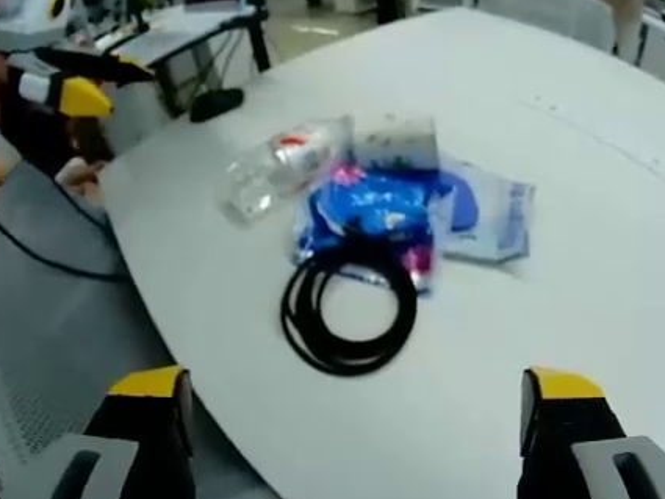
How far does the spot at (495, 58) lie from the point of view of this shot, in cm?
About 53.2 centimeters from the camera.
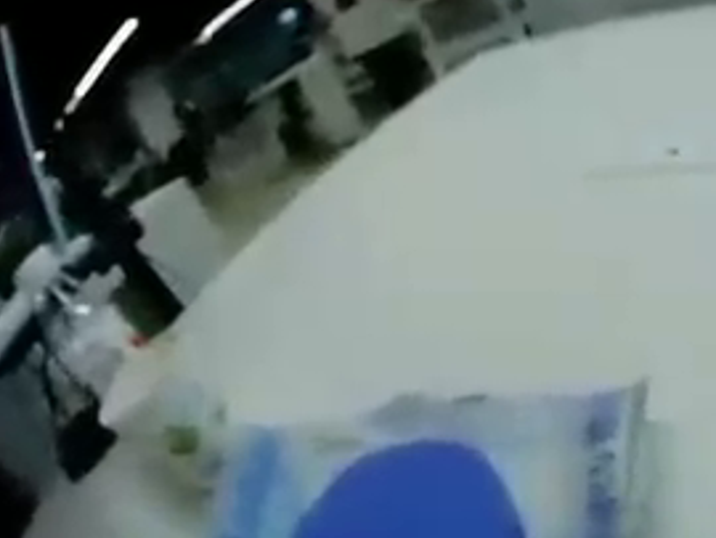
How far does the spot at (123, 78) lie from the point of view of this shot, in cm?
About 462.1 centimeters from the camera.
